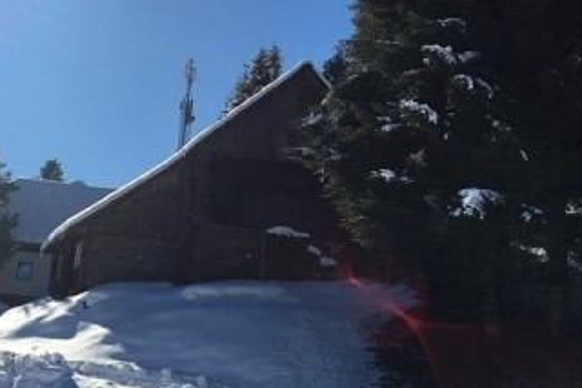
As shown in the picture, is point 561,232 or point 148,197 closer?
point 561,232

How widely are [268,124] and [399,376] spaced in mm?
12646

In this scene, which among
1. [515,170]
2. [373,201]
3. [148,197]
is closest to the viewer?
[515,170]

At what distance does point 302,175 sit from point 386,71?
1043 cm

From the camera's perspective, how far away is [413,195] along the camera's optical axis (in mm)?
15106

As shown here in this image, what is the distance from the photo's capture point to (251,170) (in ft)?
85.3

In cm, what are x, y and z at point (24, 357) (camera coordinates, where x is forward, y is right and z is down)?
(1118, -391, 241)

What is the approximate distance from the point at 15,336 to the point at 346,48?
38.5ft

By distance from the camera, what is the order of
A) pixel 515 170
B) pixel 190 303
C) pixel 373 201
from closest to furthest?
pixel 515 170, pixel 373 201, pixel 190 303

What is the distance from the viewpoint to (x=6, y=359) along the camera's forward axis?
11.0m

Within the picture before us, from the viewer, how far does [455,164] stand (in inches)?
567

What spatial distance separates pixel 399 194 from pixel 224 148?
38.7 feet

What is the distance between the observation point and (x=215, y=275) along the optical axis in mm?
24939

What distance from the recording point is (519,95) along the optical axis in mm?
14208

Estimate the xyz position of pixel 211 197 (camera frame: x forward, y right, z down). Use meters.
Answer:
(25.53, -2.61, 0.12)

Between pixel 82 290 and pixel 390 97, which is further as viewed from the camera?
pixel 82 290

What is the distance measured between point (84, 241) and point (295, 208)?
699 centimetres

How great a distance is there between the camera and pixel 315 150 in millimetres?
17499

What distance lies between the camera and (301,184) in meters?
25.9

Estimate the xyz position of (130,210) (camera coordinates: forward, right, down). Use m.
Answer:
(25.16, -5.27, 0.54)

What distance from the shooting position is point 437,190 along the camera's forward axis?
14.4 m

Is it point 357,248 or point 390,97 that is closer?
point 390,97

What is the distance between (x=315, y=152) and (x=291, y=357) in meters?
4.49
